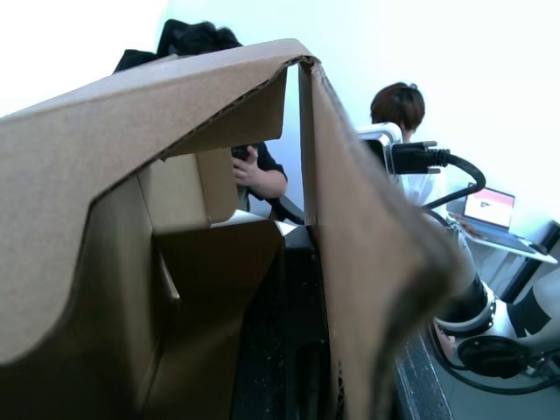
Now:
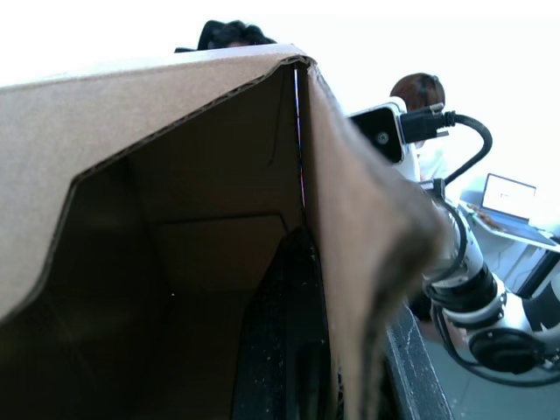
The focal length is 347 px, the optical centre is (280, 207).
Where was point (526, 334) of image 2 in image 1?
[511, 341]
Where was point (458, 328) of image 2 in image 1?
[447, 336]
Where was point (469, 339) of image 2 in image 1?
[457, 346]
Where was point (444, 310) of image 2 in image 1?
[435, 319]
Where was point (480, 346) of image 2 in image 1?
[468, 352]
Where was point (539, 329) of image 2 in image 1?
[523, 335]
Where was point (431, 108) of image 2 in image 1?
moved
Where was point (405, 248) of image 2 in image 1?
on the gripper
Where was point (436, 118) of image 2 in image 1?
moved
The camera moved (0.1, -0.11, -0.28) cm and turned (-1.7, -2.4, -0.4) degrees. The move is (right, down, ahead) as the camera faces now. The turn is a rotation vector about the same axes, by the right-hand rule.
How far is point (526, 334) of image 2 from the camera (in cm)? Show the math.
Match in image 1: (511, 341)
Lens distortion: small
Corrected for the turn = (511, 341) rotated by (1.7, 2.4, 0.4) degrees = (529, 335)
Parallax in x = 529 − 526 = 3 px, too small to triangulate
Estimated depth ≈ 33.5 cm
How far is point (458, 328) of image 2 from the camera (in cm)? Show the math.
Match in image 1: (447, 336)
Lens distortion: small
Corrected for the turn = (447, 336) rotated by (1.7, 2.4, 0.4) degrees = (462, 328)
Parallax in x = 462 − 458 = 4 px, too small to triangulate
Estimated depth ≈ 36.2 cm
